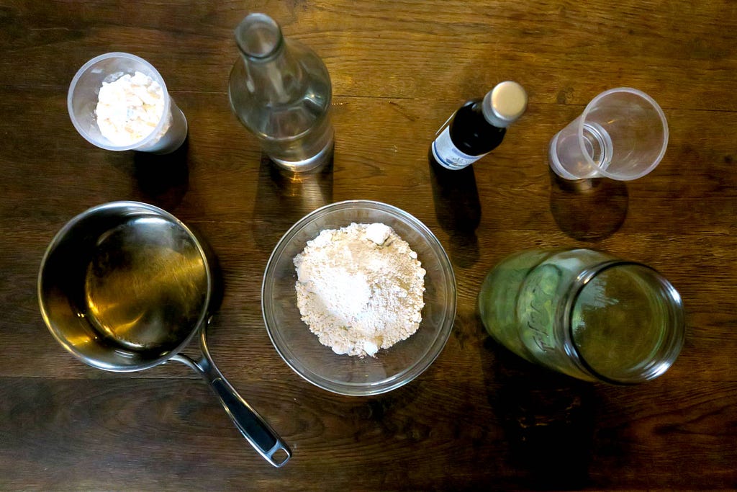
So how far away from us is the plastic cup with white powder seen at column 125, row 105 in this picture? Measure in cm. The plastic cup with white powder seen at column 125, row 105 sits about 52.0 centimeters away.
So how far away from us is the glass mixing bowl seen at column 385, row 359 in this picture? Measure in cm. The glass mixing bowl seen at column 385, row 359 sits about 55.6 centimeters away.
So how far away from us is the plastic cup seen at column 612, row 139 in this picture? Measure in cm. The plastic cup seen at column 612, row 139 sits about 58.0 centimeters away.
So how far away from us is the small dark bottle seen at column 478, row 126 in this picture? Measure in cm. The small dark bottle seen at column 478, row 126 sits about 47.4 centimeters away.
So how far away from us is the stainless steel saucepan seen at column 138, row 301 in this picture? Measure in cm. The stainless steel saucepan seen at column 138, row 301 sits about 55.2 centimeters away.
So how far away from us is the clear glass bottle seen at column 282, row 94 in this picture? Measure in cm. The clear glass bottle seen at column 282, row 94 sits about 45.4 centimeters away.
